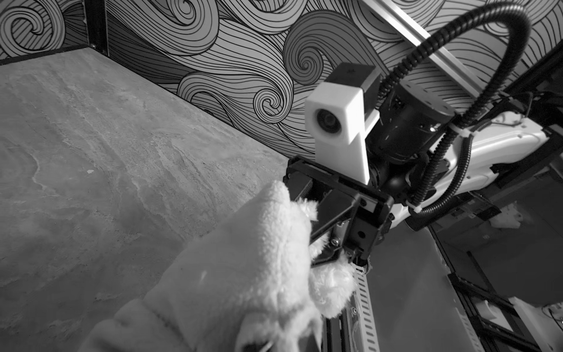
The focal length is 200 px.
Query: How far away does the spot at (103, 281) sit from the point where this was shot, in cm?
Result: 25.3 cm
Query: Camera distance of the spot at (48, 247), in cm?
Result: 24.9 cm
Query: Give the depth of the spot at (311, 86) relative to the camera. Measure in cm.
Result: 58.1 cm
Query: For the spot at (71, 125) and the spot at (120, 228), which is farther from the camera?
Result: the spot at (71, 125)
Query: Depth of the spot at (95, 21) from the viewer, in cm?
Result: 53.2 cm
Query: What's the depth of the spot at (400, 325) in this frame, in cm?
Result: 43.0 cm
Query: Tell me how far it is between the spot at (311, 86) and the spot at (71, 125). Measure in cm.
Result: 55.0 cm
